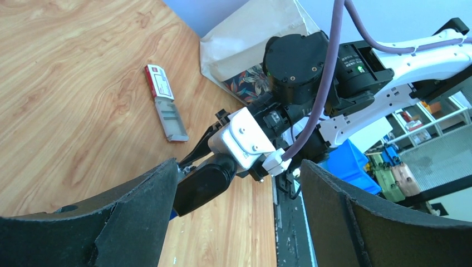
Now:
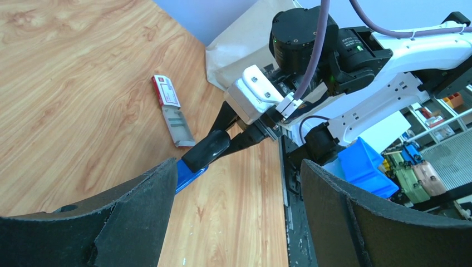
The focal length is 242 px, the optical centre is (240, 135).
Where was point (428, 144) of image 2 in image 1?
[407, 147]
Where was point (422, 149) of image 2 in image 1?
[400, 151]
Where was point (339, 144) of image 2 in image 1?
[330, 147]
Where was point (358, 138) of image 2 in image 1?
[346, 139]
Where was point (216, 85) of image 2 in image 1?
[210, 78]
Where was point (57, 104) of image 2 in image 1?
[42, 90]
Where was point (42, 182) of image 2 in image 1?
[24, 174]
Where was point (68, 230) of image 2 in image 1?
on the gripper
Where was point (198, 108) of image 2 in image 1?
[192, 102]
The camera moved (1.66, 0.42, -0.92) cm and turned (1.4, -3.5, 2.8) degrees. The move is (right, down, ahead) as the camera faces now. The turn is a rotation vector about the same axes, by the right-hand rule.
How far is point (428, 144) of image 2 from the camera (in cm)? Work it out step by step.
Match in image 1: (407, 147)
Lens distortion: small
Without the rotation = (407, 147) rotated by (-1.4, 3.5, -2.8) degrees = (431, 145)
Disparity in x = 431 − 428 = 3 px, too small to triangulate
Depth by eye ≈ 353.3 cm
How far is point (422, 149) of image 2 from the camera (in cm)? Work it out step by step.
Match in image 1: (400, 151)
Lens distortion: small
Without the rotation = (400, 151) rotated by (-1.4, 3.5, -2.8) degrees = (423, 149)
Disparity in x = 423 − 422 = 1 px, too small to triangulate
Depth by eye ≈ 358.0 cm
